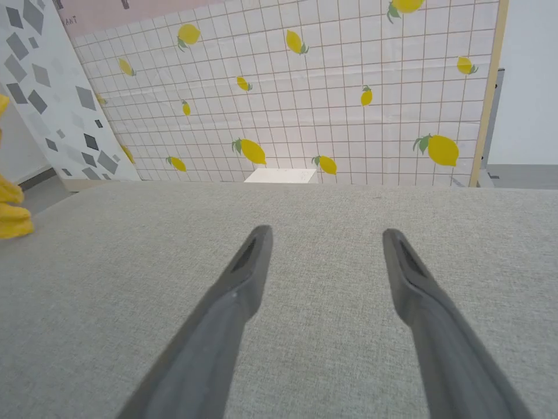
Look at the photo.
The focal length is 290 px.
Which of the lemon-print tiled panel seen at (x=304, y=88) and the spot at (x=140, y=270) is the camera farther from?

The lemon-print tiled panel seen at (x=304, y=88).

Along the optical axis, what's the offset from the spot at (x=296, y=390) to the spot at (x=86, y=128)? In cm, please.

Roughly 108.9cm.

Which one is less deep in the scene, the spot at (x=186, y=201) or the spot at (x=483, y=71)?

The spot at (x=186, y=201).

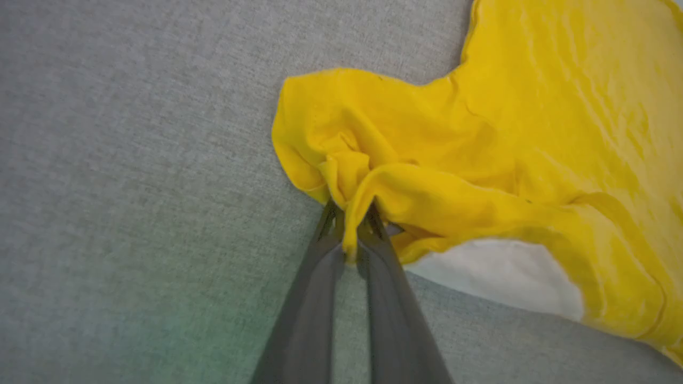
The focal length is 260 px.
Which of the spot at (x=450, y=48) and the spot at (x=299, y=157) is the camera farther from?

The spot at (x=450, y=48).

Along the optical axis, what's the offset from the spot at (x=98, y=329) to the spot at (x=364, y=23)? In cm, please.

Roughly 3.8cm.

Which one is less deep in the scene, the spot at (x=199, y=279) or the spot at (x=578, y=49)?

The spot at (x=199, y=279).

